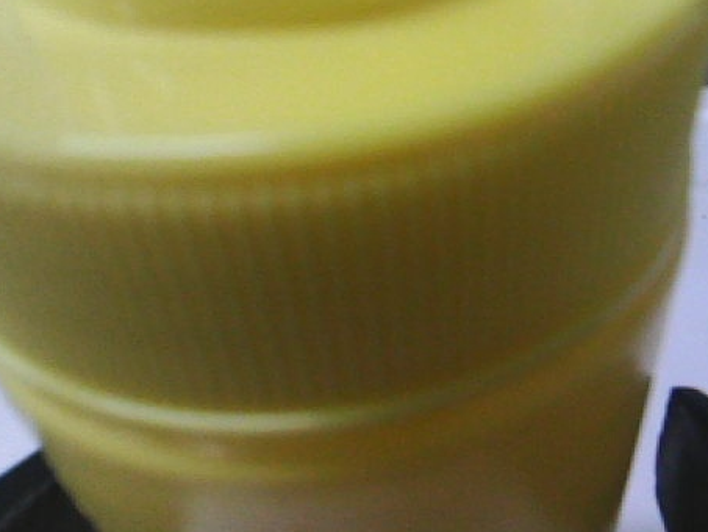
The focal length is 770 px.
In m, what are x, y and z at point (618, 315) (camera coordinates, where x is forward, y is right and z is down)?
(0.173, 0.060, 0.011)

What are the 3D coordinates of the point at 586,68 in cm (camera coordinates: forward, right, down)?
(19.8, 6.1, -5.2)

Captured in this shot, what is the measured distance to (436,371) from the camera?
13.7 centimetres

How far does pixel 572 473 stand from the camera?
0.142 m

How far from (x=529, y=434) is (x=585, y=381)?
0.078 feet

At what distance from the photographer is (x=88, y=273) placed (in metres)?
0.138

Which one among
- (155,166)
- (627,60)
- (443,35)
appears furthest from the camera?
(627,60)

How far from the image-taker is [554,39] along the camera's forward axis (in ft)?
0.631

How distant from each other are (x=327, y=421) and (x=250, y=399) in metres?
0.014

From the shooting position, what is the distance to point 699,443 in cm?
9.9

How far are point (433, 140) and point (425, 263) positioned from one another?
0.022 meters

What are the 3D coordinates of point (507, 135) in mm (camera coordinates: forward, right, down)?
(146, 29, -25)

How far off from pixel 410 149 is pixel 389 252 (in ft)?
0.062

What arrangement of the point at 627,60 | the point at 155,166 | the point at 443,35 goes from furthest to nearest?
the point at 627,60 > the point at 443,35 > the point at 155,166

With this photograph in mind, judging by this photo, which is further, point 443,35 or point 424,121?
point 443,35

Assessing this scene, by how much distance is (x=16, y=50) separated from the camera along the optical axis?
7.08 inches

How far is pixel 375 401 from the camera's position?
0.132 m

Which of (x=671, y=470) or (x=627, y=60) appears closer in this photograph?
(x=671, y=470)

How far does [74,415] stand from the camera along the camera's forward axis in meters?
0.156

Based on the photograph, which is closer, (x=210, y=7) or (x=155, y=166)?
(x=155, y=166)

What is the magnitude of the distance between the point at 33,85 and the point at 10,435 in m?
0.115

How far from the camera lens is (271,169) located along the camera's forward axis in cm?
12.9

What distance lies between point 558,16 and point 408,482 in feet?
0.457
